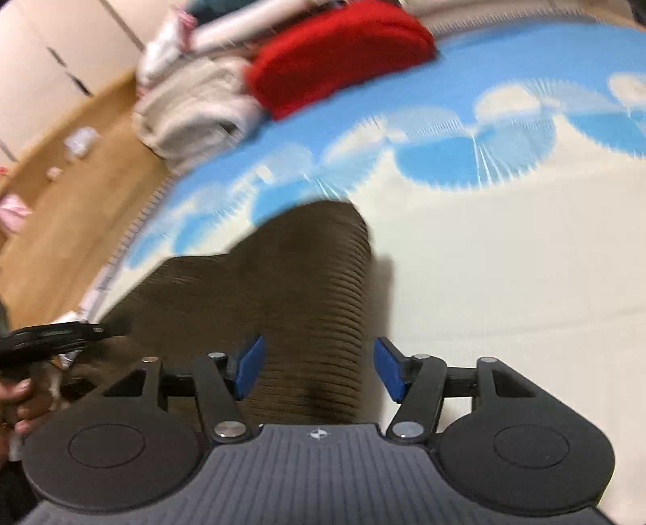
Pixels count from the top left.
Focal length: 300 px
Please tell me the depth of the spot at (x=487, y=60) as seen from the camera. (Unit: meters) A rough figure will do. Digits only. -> 0.54
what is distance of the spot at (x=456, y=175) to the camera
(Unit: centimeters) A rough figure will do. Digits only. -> 36
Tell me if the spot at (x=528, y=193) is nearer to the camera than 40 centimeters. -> yes
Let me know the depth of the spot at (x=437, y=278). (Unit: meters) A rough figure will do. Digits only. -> 0.29
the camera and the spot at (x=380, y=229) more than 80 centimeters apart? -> no
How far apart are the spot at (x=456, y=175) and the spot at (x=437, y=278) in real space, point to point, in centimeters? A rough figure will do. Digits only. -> 17
